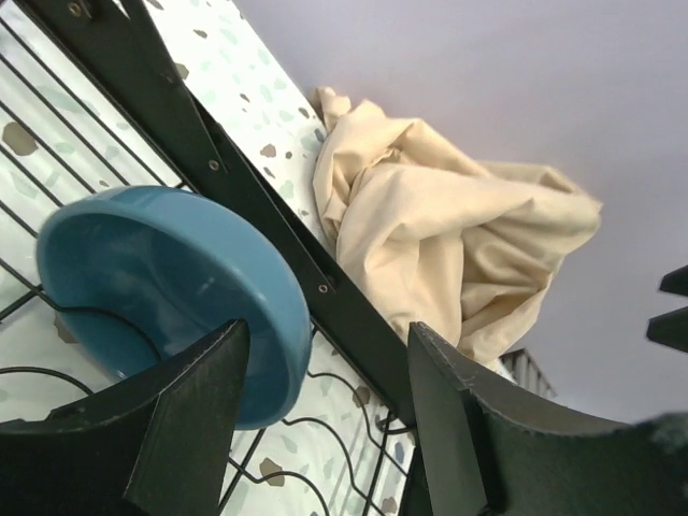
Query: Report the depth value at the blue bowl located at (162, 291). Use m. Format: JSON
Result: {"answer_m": 0.199}
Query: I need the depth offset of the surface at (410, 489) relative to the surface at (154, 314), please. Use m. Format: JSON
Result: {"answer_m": 0.116}
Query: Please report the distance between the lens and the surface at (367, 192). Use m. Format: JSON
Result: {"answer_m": 0.329}
